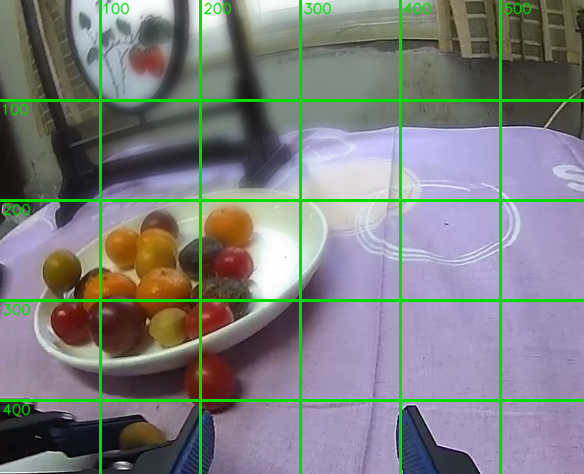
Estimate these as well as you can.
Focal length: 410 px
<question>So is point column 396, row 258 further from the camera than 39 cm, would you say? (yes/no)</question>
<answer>no</answer>
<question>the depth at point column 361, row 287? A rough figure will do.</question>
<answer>29 cm</answer>
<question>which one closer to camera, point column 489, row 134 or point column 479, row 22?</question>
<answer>point column 489, row 134</answer>
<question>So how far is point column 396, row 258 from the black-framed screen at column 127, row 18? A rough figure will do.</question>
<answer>47 cm</answer>
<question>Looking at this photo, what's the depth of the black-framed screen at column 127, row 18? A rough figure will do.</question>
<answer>46 cm</answer>
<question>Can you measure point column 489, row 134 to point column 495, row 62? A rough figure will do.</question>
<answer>57 cm</answer>
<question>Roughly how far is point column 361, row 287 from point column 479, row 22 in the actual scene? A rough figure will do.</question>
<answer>72 cm</answer>
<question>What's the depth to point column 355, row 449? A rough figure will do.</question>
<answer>18 cm</answer>
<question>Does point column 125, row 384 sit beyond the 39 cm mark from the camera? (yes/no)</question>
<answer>no</answer>
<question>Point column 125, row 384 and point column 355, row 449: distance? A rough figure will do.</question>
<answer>16 cm</answer>
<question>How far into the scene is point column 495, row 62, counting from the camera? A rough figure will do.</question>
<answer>90 cm</answer>
